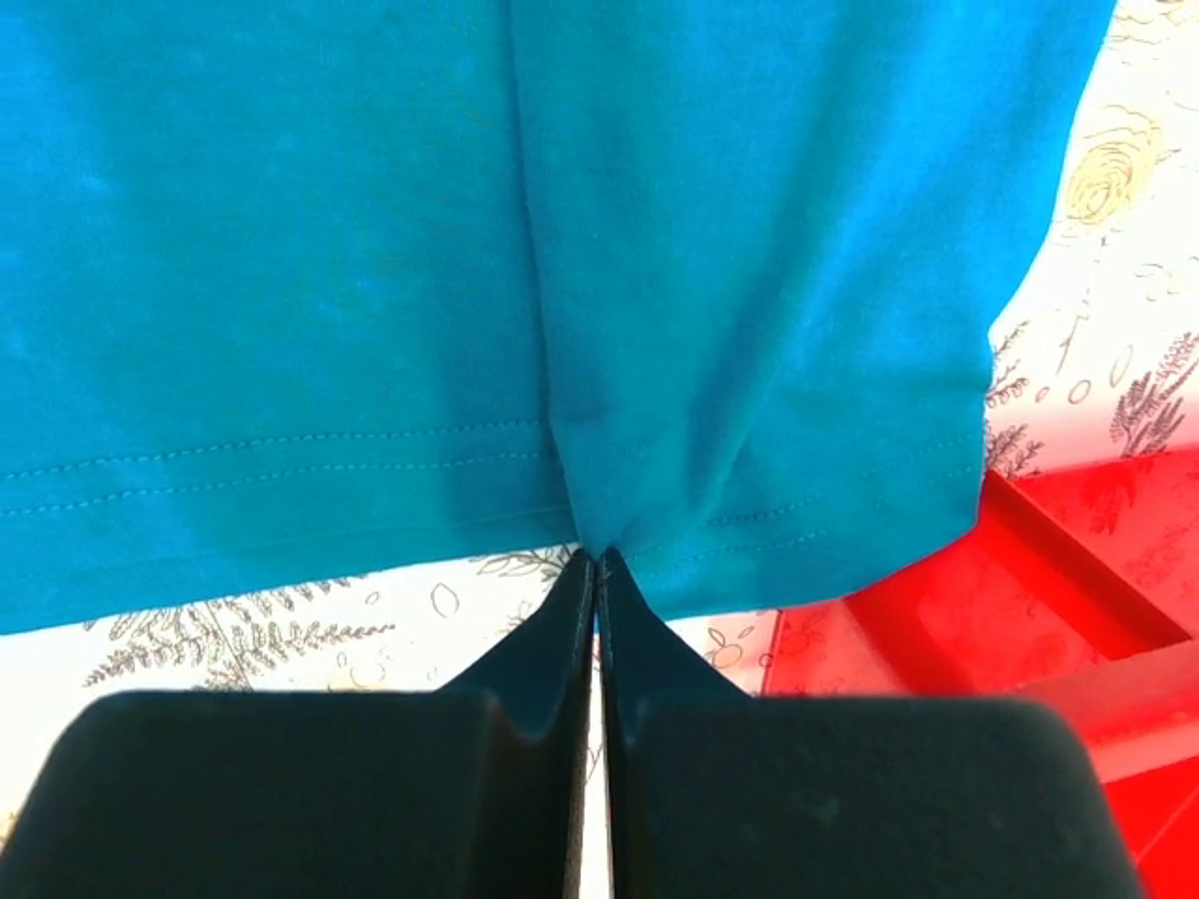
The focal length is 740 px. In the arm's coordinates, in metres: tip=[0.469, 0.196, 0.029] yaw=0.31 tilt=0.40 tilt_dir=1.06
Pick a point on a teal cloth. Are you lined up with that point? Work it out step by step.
Teal cloth: at (381, 285)
Going straight down, the gripper lands at: (581, 525)
Error right in the picture ≈ -0.032 m
Error up in the picture ≈ 0.057 m
Picture right, in the arm's axes = (cos(yaw), sin(yaw)) = (cos(0.31), sin(0.31)) = (0.952, 0.305)
Picture up, in the arm's axes = (-sin(yaw), cos(yaw)) = (-0.305, 0.952)
Move = error right * picture right + error up * picture up = -0.032 * (0.952, 0.305) + 0.057 * (-0.305, 0.952) = (-0.048, 0.045) m
Target = tip + move = (0.469, 0.196) + (-0.048, 0.045) = (0.421, 0.241) m
Length of the move = sqrt((-0.048)^2 + 0.045^2) = 0.066 m
Lined up (within 0.02 m)? 0.066 >= 0.02, so no
